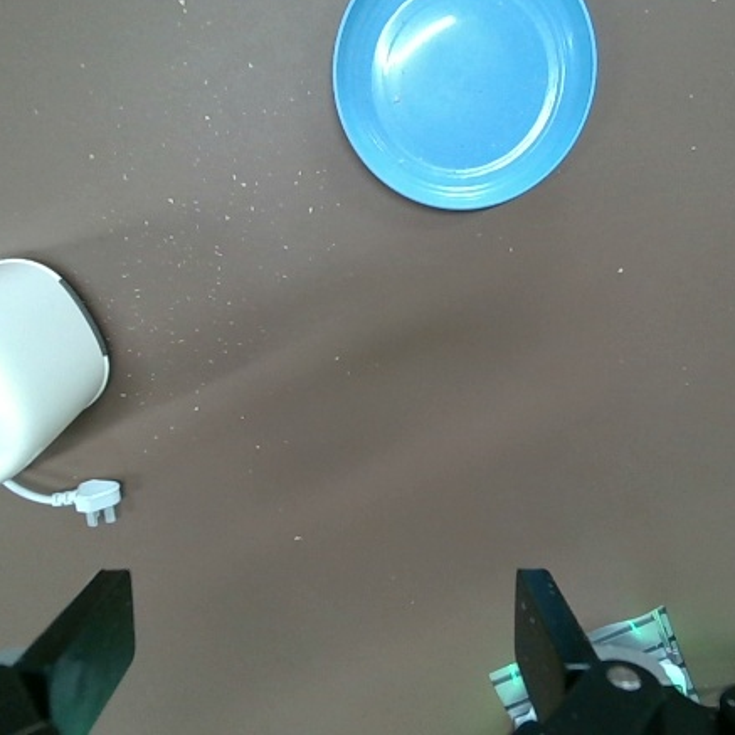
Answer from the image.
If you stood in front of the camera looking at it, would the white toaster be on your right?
yes
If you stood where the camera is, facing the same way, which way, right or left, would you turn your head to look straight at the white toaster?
left
